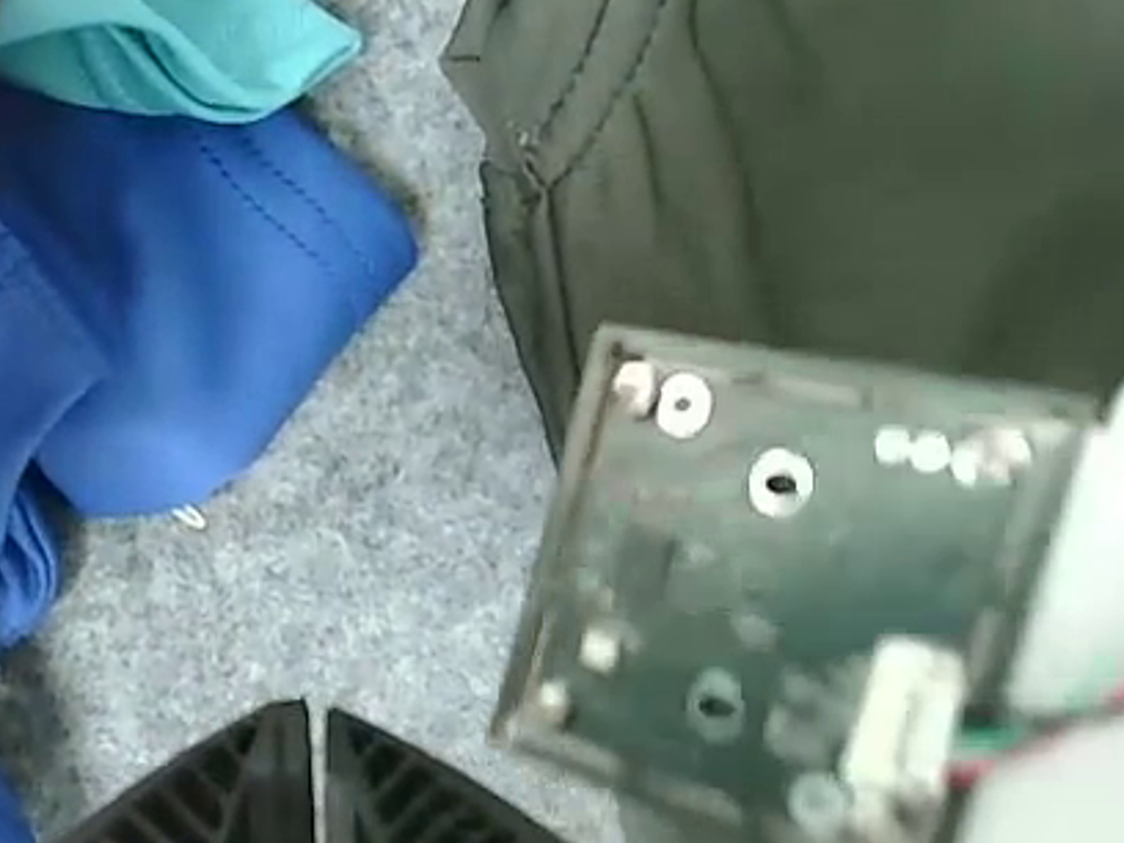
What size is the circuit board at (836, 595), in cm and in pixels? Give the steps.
Actual size ≈ 3.6 cm
Opposite edges: (552, 506), (1009, 649)
Size in the image = sqrt((1009 - 552)^2 + (649 - 506)^2) = 479 px
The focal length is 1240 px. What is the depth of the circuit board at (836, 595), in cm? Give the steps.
Depth = focal length * actual size / size in the image = 1240 * 3.6 / 479 = 9.3 cm
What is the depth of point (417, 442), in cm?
21.4
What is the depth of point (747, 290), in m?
0.198
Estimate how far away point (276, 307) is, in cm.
19.5
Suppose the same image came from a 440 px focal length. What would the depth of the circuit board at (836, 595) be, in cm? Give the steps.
Depth = focal length * actual size / size in the image = 440 * 3.6 / 479 = 3.3 cm
